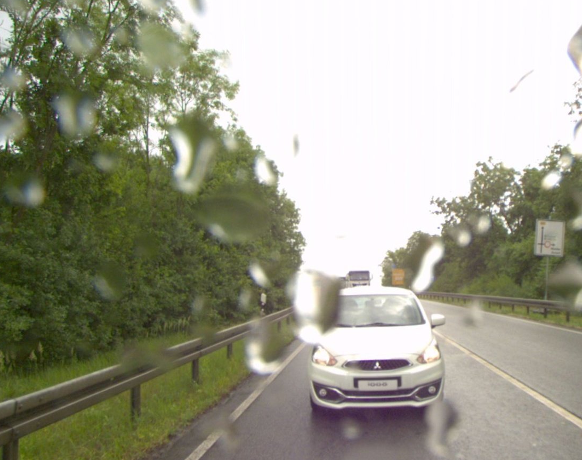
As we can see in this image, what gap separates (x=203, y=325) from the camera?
17189mm

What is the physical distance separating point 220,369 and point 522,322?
12.8 metres

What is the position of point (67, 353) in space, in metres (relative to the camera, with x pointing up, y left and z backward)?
(-2.66, 4.61, -10.85)

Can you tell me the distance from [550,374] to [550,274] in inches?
703

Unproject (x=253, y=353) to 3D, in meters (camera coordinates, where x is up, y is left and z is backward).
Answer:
(-2.81, 0.76, -10.94)

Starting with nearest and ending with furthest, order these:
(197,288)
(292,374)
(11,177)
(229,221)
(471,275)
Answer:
(292,374) → (11,177) → (197,288) → (229,221) → (471,275)

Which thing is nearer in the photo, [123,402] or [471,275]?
[123,402]

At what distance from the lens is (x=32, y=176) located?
12823mm

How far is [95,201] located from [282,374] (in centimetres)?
650

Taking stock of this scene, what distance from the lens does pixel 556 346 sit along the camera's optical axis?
34.9ft

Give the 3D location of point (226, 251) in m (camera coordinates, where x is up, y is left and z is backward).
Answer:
(-1.11, 2.83, -23.87)

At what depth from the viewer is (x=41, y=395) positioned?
815cm

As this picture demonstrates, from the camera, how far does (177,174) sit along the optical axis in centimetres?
2266

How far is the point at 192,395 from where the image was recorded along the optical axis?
7161 millimetres

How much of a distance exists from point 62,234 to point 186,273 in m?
5.26

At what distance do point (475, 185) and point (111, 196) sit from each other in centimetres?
3729

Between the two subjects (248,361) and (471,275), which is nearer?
(248,361)

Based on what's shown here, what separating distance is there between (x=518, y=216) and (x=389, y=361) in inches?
1727

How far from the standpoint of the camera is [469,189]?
143 ft

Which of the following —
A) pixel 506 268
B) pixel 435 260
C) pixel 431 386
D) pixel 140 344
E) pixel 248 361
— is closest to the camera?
pixel 431 386

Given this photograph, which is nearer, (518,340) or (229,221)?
(518,340)

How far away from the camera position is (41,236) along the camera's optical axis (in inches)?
395

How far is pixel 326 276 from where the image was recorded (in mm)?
71920
